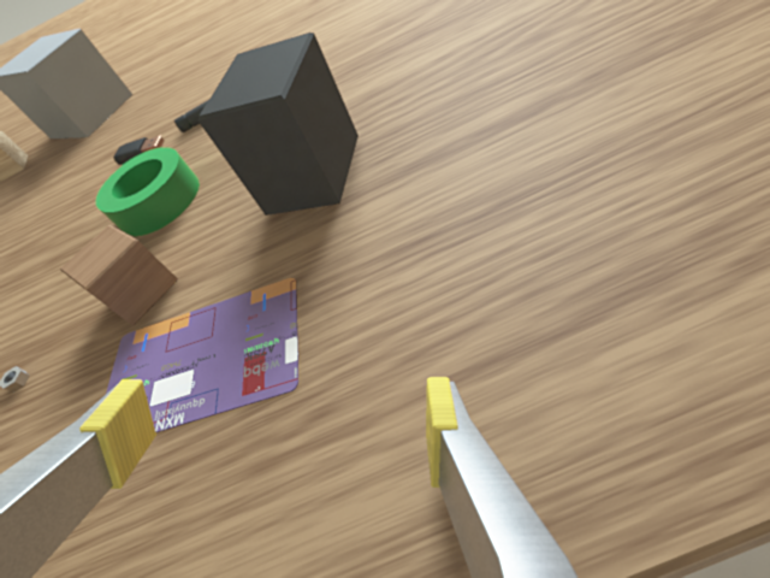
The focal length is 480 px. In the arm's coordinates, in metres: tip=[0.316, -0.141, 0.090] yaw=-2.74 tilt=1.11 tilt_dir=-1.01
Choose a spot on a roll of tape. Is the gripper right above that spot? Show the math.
Roll of tape: at (153, 199)
Spot straight below the gripper: (328, 442)
Offset right in the image ≈ -0.104 m
Offset up in the image ≈ 0.136 m
Image right, in the arm's axes = (cos(yaw), sin(yaw)) = (cos(-2.74), sin(-2.74)) = (-0.920, -0.391)
Image up, in the arm's axes = (-sin(yaw), cos(yaw)) = (0.391, -0.920)
Move = offset right × image right + offset up × image up = -0.104 × (-0.920, -0.391) + 0.136 × (0.391, -0.920) = (0.149, -0.084) m
New position = tip + move = (0.316, -0.141) + (0.149, -0.084) = (0.465, -0.225) m
Distance to move = √(0.149² + (-0.084)²) = 0.171 m
Lined up (within 0.02 m)? 0.171 ≥ 0.02, so no
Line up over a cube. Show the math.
Cube: at (64, 86)
Spot straight below the gripper: (328, 442)
Offset right in the image ≈ -0.225 m
Offset up in the image ≈ 0.286 m
Image right, in the arm's axes = (cos(yaw), sin(yaw)) = (cos(-2.74), sin(-2.74)) = (-0.920, -0.391)
Image up, in the arm's axes = (-sin(yaw), cos(yaw)) = (0.391, -0.920)
Move = offset right × image right + offset up × image up = -0.225 × (-0.920, -0.391) + 0.286 × (0.391, -0.920) = (0.319, -0.175) m
New position = tip + move = (0.316, -0.141) + (0.319, -0.175) = (0.635, -0.316) m
Distance to move = √(0.319² + (-0.175)²) = 0.364 m
Already lined up (within 0.02 m)? 0.364 ≥ 0.02, so no
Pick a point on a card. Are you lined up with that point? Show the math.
Card: at (215, 357)
Spot straight below the gripper: (328, 442)
Offset right in the image ≈ -0.052 m
Offset up in the image ≈ 0.041 m
Image right, in the arm's axes = (cos(yaw), sin(yaw)) = (cos(-2.74), sin(-2.74)) = (-0.920, -0.391)
Image up, in the arm's axes = (-sin(yaw), cos(yaw)) = (0.391, -0.920)
Move = offset right × image right + offset up × image up = -0.052 × (-0.920, -0.391) + 0.041 × (0.391, -0.920) = (0.064, -0.017) m
New position = tip + move = (0.316, -0.141) + (0.064, -0.017) = (0.380, -0.158) m
Distance to move = √(0.064² + (-0.017)²) = 0.066 m
Lined up (within 0.02 m)? 0.066 ≥ 0.02, so no
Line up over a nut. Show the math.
Nut: at (15, 379)
Spot straight below the gripper: (328, 442)
Offset right in the image ≈ -0.155 m
Offset up in the image ≈ 0.045 m
Image right, in the arm's axes = (cos(yaw), sin(yaw)) = (cos(-2.74), sin(-2.74)) = (-0.920, -0.391)
Image up, in the arm's axes = (-sin(yaw), cos(yaw)) = (0.391, -0.920)
Move = offset right × image right + offset up × image up = -0.155 × (-0.920, -0.391) + 0.045 × (0.391, -0.920) = (0.160, 0.019) m
New position = tip + move = (0.316, -0.141) + (0.160, 0.019) = (0.476, -0.122) m
Distance to move = √(0.160² + 0.019²) = 0.161 m
Already lined up (within 0.02 m)? 0.161 ≥ 0.02, so no
